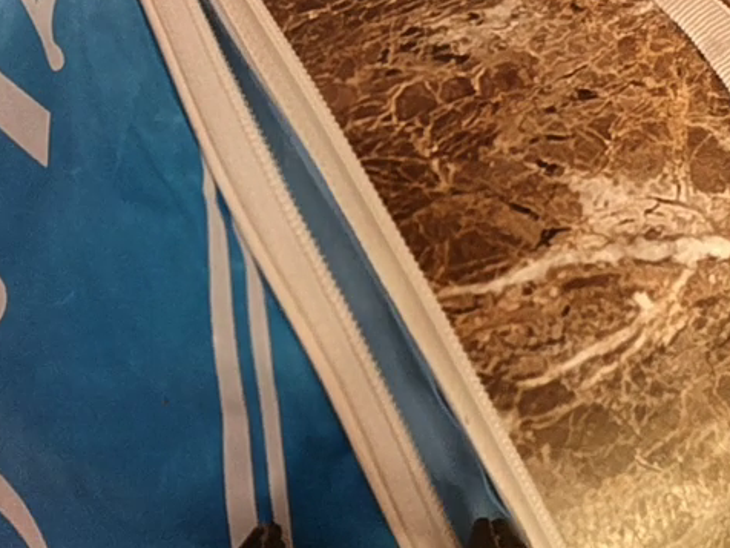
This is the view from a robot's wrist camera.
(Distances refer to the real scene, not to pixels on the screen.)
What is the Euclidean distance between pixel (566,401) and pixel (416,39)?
8.4 centimeters

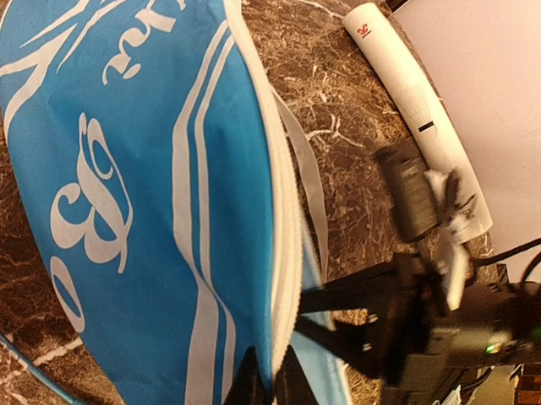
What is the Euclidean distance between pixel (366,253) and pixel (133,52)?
29.1 centimeters

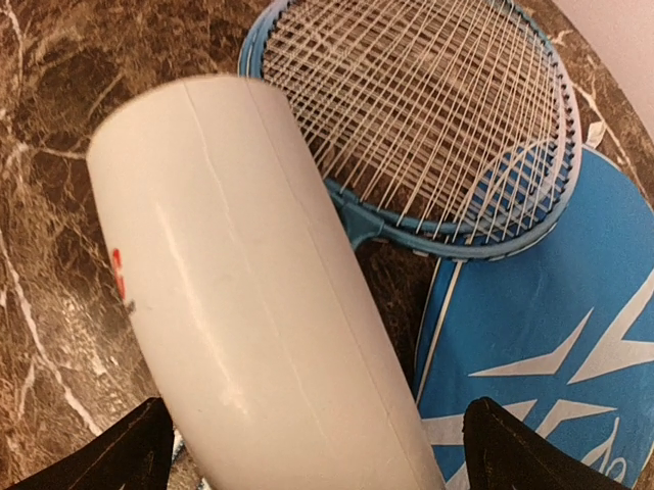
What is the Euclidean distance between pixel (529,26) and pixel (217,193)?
27.7 centimeters

